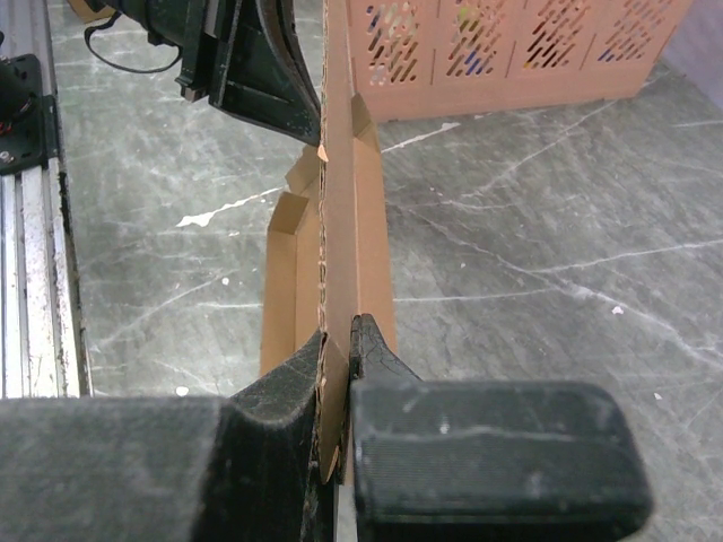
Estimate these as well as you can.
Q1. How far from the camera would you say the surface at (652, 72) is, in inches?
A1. 20.8 inches

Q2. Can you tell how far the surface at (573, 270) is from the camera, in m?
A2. 0.413 meters

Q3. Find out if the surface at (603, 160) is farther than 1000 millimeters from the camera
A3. nope

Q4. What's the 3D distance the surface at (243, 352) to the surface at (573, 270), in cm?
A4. 31.0 centimeters

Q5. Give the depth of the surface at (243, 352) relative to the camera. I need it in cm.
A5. 38.9 centimeters

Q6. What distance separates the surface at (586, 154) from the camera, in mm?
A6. 476 millimeters

